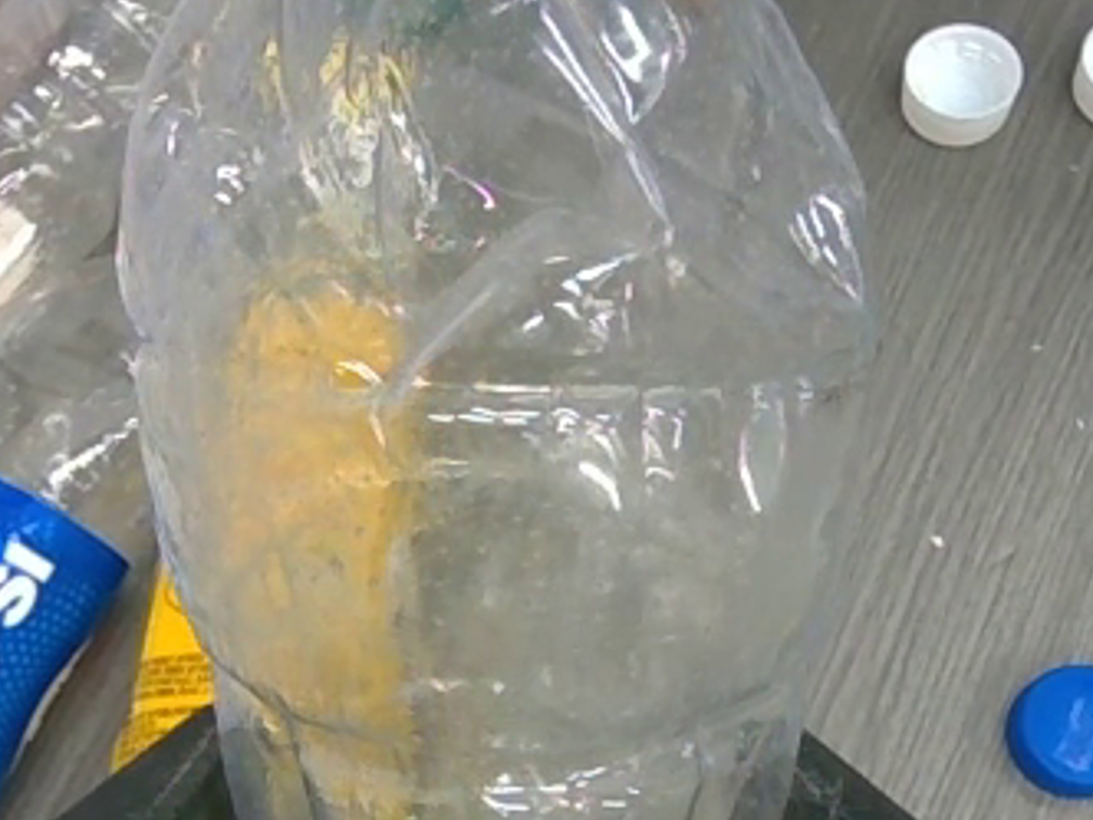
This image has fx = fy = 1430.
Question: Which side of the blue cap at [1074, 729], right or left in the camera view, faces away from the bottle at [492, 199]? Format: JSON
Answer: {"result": "right"}

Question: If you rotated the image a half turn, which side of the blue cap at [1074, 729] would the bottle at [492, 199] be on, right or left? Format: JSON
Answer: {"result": "right"}

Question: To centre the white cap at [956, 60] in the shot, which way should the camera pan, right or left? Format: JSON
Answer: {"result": "right"}

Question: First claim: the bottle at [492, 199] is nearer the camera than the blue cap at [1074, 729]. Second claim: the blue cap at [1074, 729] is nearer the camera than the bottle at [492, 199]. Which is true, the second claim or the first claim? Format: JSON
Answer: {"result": "the first claim"}

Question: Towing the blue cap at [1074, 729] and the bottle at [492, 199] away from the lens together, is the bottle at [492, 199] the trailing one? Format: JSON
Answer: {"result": "yes"}

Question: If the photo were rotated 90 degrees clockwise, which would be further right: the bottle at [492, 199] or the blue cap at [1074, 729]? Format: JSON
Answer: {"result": "the bottle"}

